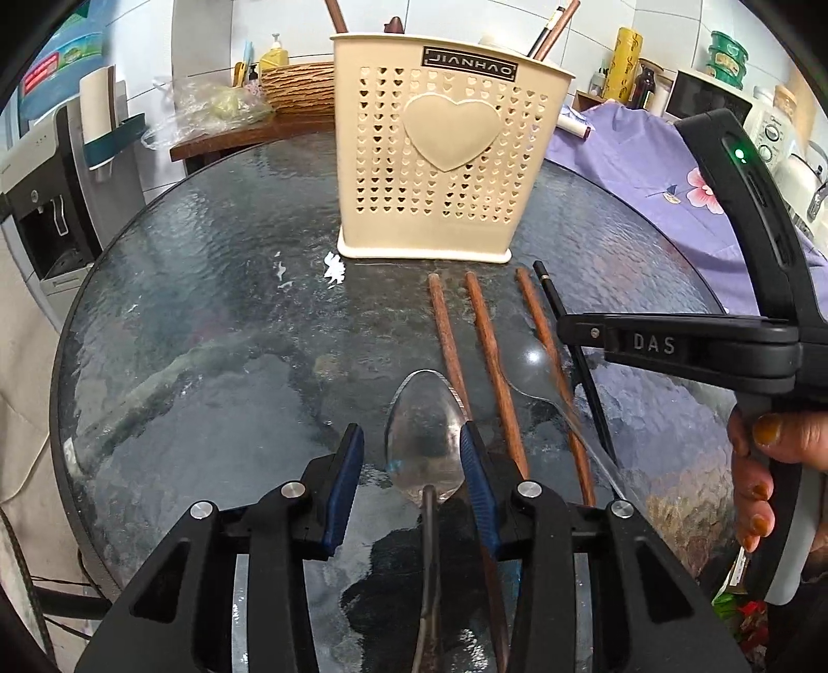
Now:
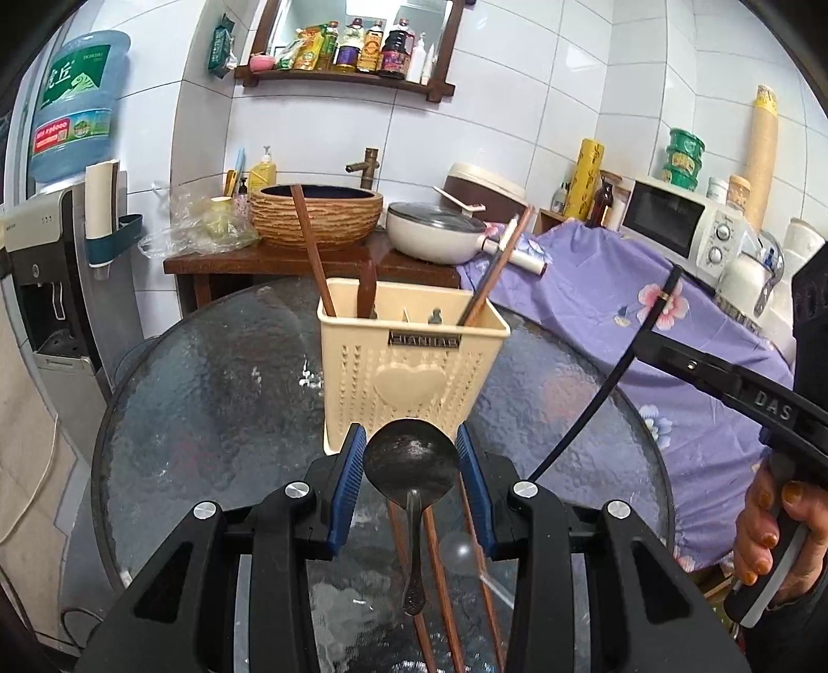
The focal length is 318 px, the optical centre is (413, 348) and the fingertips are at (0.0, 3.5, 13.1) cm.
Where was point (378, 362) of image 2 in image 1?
[410, 90]
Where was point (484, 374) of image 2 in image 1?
[547, 132]
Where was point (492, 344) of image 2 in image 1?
[557, 84]
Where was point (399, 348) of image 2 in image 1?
[437, 70]
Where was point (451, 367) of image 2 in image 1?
[506, 108]
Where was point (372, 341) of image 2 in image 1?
[401, 60]
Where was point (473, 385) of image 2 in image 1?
[535, 146]
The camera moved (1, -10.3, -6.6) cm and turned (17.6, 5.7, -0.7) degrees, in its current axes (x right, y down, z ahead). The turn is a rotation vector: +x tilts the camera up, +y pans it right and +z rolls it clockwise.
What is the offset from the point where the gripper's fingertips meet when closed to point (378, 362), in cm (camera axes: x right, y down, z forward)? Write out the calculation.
Same point in image 1: (410, 90)
Lens distortion: too large to triangulate
Estimated depth ≈ 22.9 cm
Right of the camera = (x - centre x) * depth / focal length = (378 - 413) * 22.9 / 318 = -2.5 cm
Down from the camera = (y - centre y) * depth / focal length = (362 - 348) * 22.9 / 318 = 1.0 cm
From the fingertips = (right, down, depth) - fingertips = (-2.5, 1.0, 22.9) - (0.0, 3.5, 13.1) = (-2.5, -2.5, 9.8) cm
Is that point where the fingertips would close? no
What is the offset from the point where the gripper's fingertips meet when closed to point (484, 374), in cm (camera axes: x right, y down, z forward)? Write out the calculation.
Same point in image 1: (547, 132)
Lens distortion: too large to triangulate
Estimated depth ≈ 25.4 cm
Right of the camera = (x - centre x) * depth / focal length = (484 - 413) * 25.4 / 318 = 5.7 cm
Down from the camera = (y - centre y) * depth / focal length = (374 - 348) * 25.4 / 318 = 2.1 cm
From the fingertips = (right, down, depth) - fingertips = (5.7, 2.1, 25.4) - (0.0, 3.5, 13.1) = (5.7, -1.4, 12.3) cm
Is that point where the fingertips would close? no
